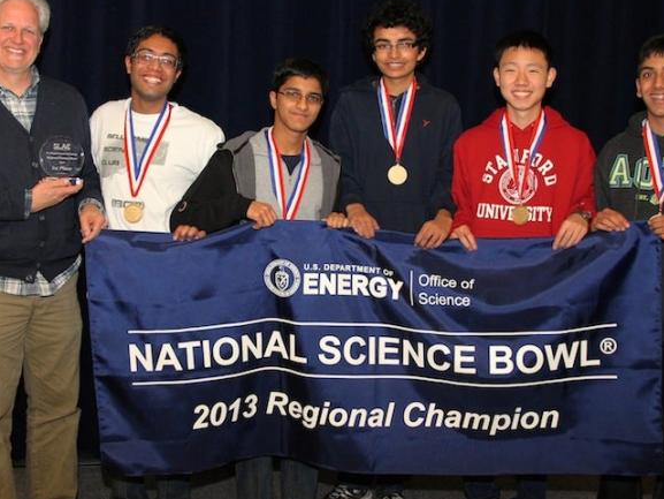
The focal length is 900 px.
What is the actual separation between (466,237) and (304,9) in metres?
1.89

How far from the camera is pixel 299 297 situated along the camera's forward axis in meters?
3.27

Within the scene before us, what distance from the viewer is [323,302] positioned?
3.27m

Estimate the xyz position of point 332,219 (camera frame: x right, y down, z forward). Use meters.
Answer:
(0.00, -0.11, 3.27)

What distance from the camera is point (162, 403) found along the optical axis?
3246 mm

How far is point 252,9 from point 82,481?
2478mm

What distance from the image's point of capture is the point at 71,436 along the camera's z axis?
140 inches

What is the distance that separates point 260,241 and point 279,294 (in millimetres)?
203

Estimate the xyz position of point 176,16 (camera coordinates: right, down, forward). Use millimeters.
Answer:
(-771, -1153, 4502)

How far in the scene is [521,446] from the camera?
331cm

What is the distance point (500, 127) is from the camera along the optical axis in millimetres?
3501

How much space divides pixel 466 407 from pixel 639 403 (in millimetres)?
620

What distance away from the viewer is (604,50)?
16.3ft

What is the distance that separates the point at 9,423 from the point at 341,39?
2.48 metres

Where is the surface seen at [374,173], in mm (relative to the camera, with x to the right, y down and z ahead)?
(170, -304, 3631)

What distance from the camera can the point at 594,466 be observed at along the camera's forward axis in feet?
10.9

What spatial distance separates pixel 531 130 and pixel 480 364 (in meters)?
0.92

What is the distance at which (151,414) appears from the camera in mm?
3247
